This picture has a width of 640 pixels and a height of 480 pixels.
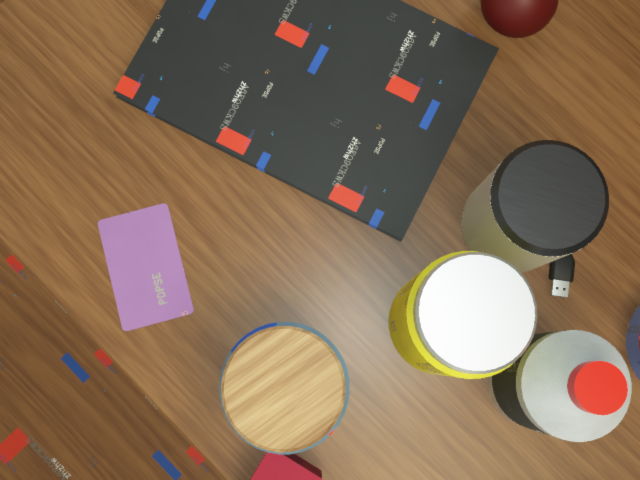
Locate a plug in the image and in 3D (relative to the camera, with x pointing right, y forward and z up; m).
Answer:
(561, 275), at (0.177, 0.588, -0.026)

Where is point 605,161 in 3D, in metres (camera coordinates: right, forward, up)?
(0.218, 0.610, 0.060)

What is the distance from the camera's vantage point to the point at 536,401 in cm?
48.1

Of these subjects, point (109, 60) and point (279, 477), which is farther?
point (109, 60)

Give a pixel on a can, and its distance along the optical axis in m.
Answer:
[537, 205], 0.493 m

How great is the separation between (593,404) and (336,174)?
0.25 m

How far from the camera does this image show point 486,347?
44.8 cm

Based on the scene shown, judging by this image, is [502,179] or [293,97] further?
[293,97]

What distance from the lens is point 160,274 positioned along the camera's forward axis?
59.4cm

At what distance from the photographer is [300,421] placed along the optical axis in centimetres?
47.9

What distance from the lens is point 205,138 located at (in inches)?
23.62

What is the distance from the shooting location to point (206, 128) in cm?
60.1

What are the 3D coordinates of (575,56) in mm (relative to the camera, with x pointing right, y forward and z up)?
(199, 622, 143)

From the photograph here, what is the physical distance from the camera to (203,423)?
0.58 meters

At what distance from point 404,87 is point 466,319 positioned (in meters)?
0.23

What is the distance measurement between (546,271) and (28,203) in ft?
1.29

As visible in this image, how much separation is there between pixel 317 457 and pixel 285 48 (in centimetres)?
30.6

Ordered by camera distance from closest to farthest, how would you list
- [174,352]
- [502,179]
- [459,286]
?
[459,286] → [502,179] → [174,352]

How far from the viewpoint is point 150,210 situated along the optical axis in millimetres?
601
